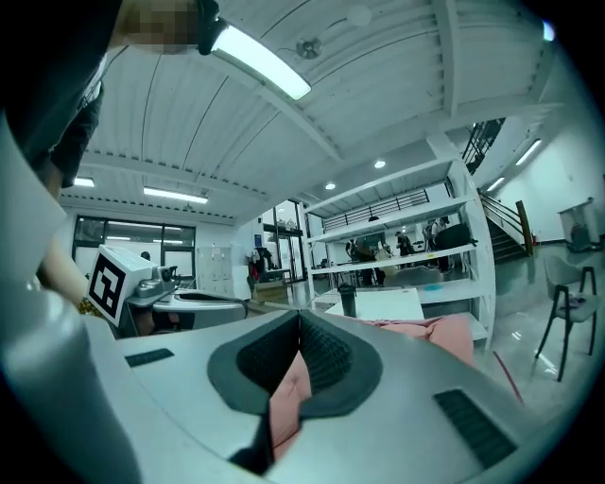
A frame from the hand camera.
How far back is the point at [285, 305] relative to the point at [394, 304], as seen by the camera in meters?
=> About 2.36 m
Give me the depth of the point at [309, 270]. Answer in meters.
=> About 1.87 m
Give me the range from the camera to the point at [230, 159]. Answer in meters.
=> About 2.06 m
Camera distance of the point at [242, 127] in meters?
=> About 1.52 m
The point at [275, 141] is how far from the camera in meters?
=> About 1.88 m
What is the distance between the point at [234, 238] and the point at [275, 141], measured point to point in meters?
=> About 3.63 m
